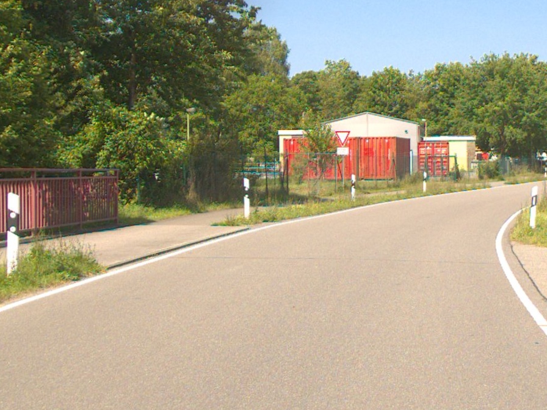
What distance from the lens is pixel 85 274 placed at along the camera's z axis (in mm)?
13147

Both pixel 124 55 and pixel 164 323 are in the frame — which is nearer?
pixel 164 323

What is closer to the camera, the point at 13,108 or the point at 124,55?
the point at 13,108

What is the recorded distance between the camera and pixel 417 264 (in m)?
14.9

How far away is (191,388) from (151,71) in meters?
27.6

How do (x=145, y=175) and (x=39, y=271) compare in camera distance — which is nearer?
(x=39, y=271)

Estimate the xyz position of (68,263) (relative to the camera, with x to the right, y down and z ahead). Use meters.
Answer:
(-2.56, 0.69, 12.82)

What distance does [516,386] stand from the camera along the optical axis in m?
6.80

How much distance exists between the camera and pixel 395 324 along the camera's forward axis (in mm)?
9475

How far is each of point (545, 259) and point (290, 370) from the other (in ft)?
33.0

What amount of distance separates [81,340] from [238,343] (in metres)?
1.35

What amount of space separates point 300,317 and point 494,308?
2.25 m

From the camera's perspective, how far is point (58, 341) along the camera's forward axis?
343 inches

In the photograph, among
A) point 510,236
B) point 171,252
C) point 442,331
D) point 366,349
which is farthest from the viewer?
point 510,236

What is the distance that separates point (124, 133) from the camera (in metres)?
27.5

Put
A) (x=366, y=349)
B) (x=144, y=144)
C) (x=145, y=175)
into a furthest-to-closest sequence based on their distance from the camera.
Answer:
(x=145, y=175) > (x=144, y=144) > (x=366, y=349)

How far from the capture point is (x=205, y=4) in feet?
109

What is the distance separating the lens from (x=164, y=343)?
8482 millimetres

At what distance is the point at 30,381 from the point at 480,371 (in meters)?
3.19

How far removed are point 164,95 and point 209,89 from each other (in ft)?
6.05

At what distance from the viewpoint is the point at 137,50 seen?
3352 centimetres

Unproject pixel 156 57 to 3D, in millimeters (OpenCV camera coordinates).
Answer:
(-3998, -4848, 34469)

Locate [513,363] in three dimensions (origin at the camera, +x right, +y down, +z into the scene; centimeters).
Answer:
(186, 118, 754)
